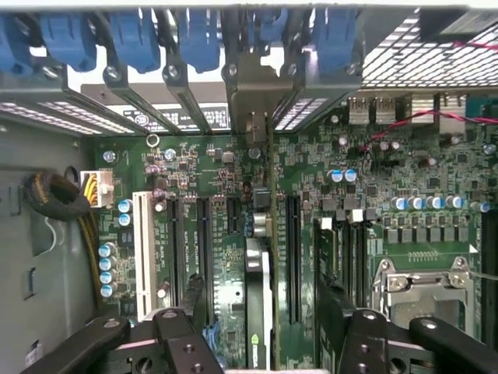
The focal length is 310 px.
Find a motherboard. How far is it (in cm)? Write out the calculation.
Location: (381, 216)
Endpoints: (99, 251), (482, 222)
Size in the image = √((482 − 99)² + (251 − 222)²) = 384 px
Real size ≈ 27.2 cm
Depth = focal length × real size / size in the image = 310 × 27.2 / 384 = 22.0 cm
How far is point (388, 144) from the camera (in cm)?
21.4
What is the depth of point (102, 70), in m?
0.103
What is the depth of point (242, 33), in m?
0.100
